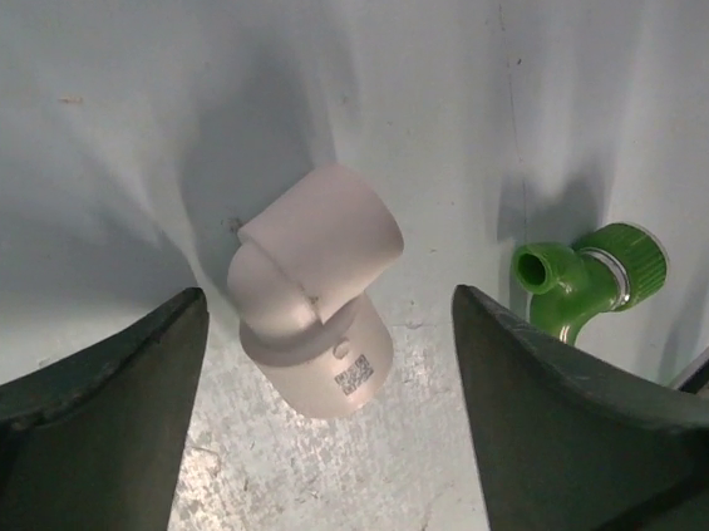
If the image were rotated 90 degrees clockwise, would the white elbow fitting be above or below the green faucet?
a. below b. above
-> b.
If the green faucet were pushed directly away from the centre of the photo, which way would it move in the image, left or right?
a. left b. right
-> b.
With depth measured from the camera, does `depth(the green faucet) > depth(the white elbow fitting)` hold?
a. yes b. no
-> a.
